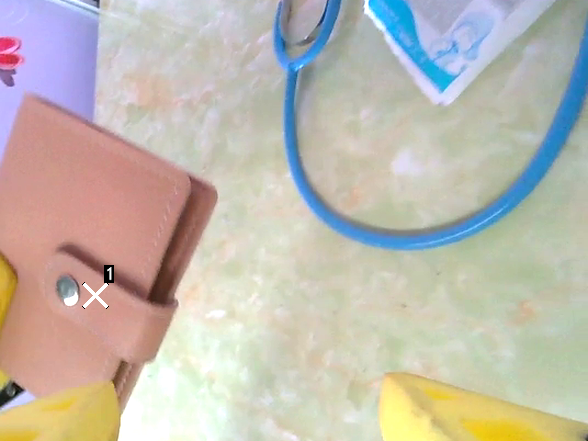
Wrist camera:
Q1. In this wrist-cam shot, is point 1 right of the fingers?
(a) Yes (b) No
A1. b

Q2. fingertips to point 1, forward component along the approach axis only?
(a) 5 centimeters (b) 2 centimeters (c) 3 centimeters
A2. a

